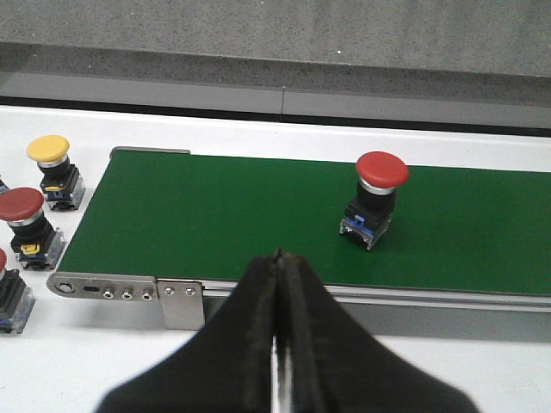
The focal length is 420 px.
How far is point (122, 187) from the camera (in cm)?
38.8
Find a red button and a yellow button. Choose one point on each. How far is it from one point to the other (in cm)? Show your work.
Red button: at (381, 169), depth ≈ 30.8 cm
Yellow button: at (48, 148), depth ≈ 41.2 cm
Difference across the image ≈ 29.8 cm
Depth difference = 41.2 − 30.8 = 10.4 cm
Distance = √(difference across the image² + depth difference²) = √(29.8² + 10.4²) = 31.6 cm
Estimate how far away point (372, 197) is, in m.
0.316
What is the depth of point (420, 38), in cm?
59.6
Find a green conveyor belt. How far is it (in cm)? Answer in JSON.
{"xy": [178, 215], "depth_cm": 36.6}
